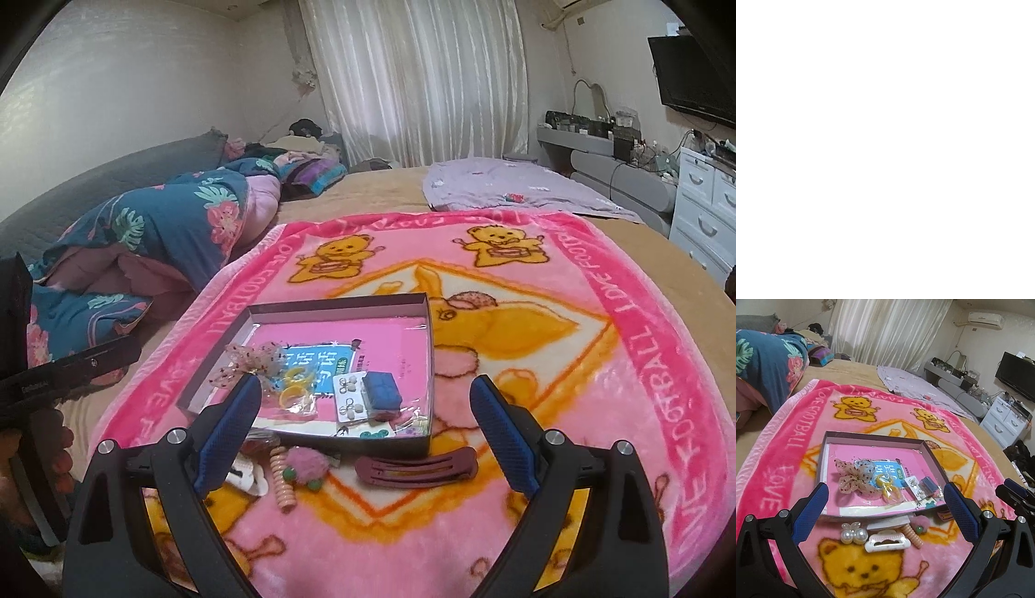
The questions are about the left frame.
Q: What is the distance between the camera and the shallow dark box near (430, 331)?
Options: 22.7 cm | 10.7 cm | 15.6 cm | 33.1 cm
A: 33.1 cm
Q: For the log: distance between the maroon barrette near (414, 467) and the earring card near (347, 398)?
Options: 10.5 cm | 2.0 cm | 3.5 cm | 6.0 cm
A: 10.5 cm
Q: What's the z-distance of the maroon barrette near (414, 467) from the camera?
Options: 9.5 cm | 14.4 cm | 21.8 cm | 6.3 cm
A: 21.8 cm
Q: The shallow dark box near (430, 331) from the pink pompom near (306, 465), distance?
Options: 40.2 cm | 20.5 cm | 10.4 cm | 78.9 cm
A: 20.5 cm
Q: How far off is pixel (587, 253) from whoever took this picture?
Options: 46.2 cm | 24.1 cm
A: 46.2 cm
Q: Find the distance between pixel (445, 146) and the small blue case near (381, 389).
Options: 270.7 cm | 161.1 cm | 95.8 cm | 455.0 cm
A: 270.7 cm
